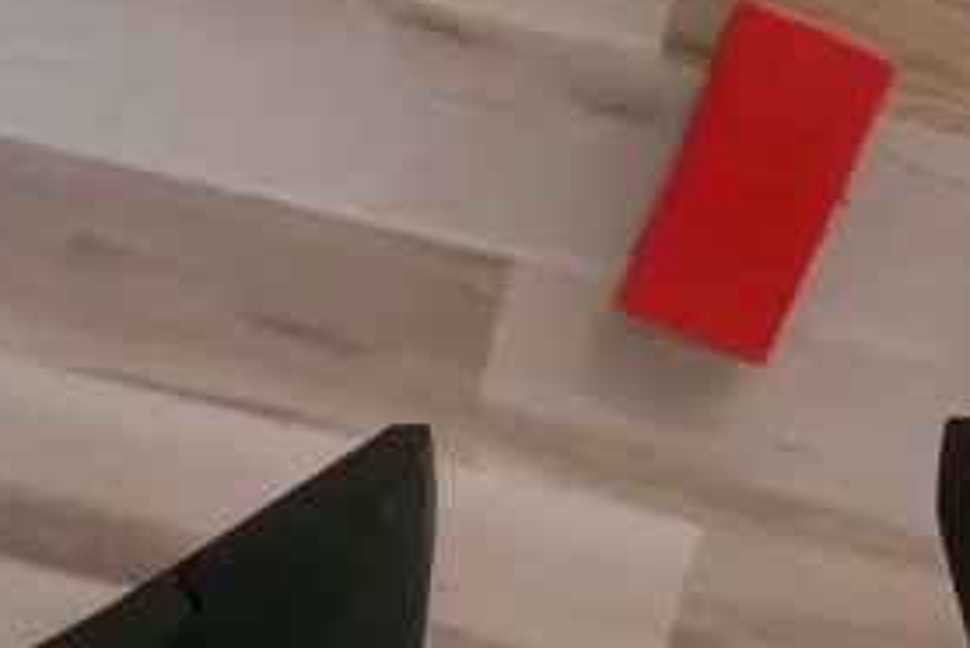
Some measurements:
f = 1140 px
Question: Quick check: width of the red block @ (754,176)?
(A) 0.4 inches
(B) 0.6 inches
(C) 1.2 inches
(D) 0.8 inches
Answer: (C)

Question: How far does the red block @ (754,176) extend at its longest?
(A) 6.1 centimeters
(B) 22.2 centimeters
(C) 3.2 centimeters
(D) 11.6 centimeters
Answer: (A)

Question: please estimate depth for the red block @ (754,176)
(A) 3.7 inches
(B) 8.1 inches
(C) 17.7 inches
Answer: (B)

